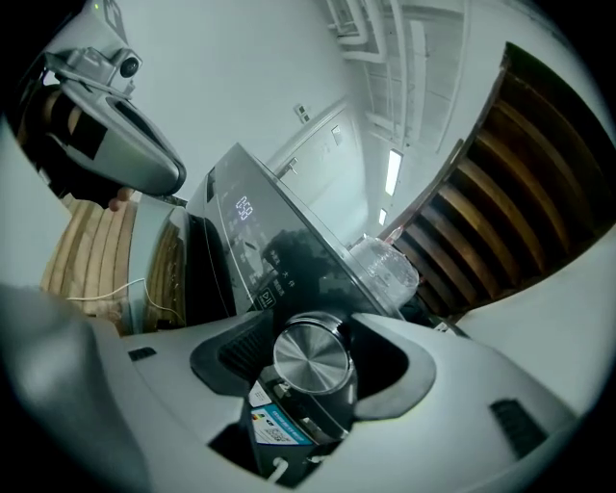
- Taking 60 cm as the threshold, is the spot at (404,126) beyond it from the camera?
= yes
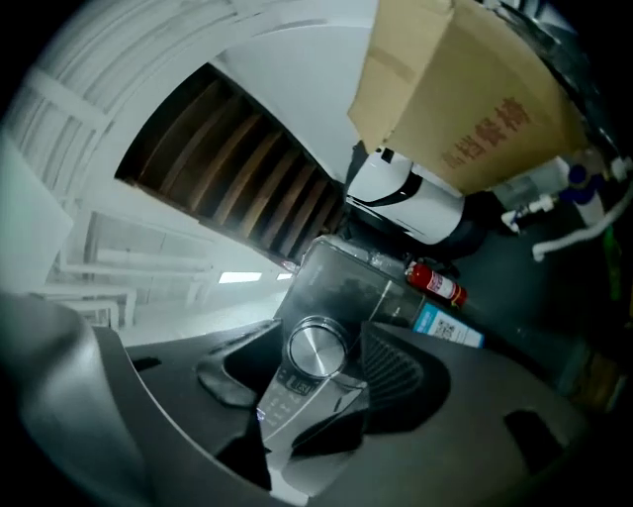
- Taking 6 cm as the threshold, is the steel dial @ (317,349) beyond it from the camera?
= yes
